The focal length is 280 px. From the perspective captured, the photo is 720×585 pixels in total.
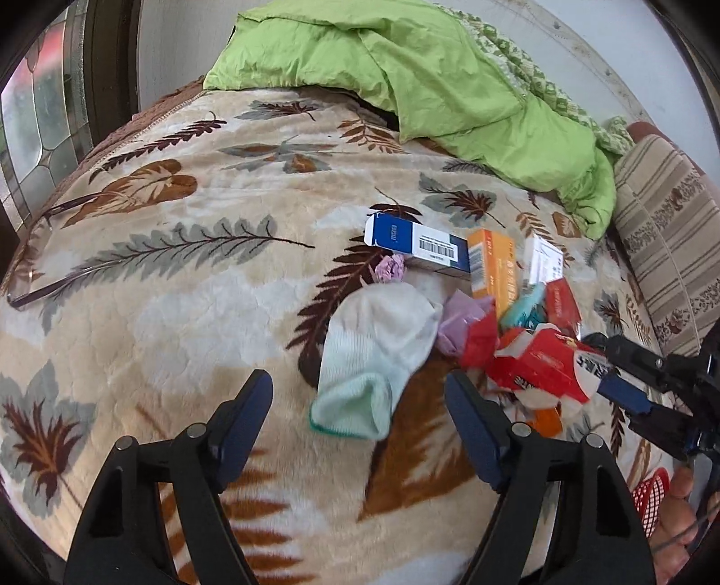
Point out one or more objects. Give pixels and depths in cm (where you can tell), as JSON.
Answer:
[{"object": "green quilt", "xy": [428, 81], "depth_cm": 37.1}, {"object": "leaf-patterned blanket", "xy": [180, 315], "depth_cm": 16.4}, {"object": "orange box", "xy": [491, 266], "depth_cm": 22.1}, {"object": "pale green sock", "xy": [374, 356]}, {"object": "striped cushion", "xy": [666, 239]}, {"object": "white box", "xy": [542, 261], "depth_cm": 24.9}]

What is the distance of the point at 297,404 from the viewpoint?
15.5 centimetres

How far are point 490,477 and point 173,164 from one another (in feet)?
1.305

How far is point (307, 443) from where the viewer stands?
0.142 m

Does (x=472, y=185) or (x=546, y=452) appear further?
(x=472, y=185)

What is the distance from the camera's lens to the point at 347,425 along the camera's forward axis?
0.455 ft

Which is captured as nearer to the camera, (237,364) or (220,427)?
(220,427)

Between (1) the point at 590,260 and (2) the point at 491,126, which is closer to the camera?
(1) the point at 590,260

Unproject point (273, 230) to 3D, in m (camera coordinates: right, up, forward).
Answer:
(-0.076, 0.062, 0.232)

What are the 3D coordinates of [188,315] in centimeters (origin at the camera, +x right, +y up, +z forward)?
(-11.8, -1.1, 16.6)

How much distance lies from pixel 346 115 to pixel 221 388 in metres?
0.490

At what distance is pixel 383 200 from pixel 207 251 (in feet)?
0.658

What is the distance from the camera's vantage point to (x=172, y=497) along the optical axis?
9.8 centimetres

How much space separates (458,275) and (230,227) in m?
0.218

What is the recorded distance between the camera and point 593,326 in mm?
307

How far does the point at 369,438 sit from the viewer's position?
0.468ft

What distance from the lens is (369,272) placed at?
0.774ft

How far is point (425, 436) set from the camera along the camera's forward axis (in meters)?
0.163
